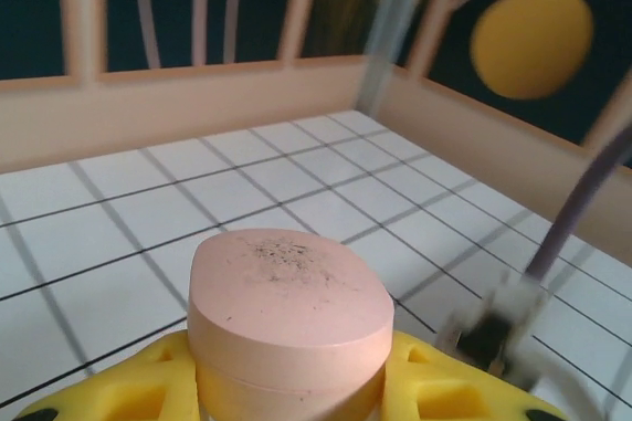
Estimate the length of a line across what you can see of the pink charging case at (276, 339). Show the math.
Real span ≈ 3.5 cm
Edges: (189, 339), (391, 339)
Span in pixels = 391 − 189 = 202 px
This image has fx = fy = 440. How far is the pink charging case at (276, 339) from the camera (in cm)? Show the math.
Distance = focal length × real span / span in pixels = 440 × 3.5 / 202 = 7.6 cm
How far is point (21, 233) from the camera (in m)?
0.449
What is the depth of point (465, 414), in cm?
6.8
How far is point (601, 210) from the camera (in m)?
0.703
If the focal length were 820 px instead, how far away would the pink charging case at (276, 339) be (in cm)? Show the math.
Distance = focal length × real span / span in pixels = 820 × 3.5 / 202 = 14.2 cm
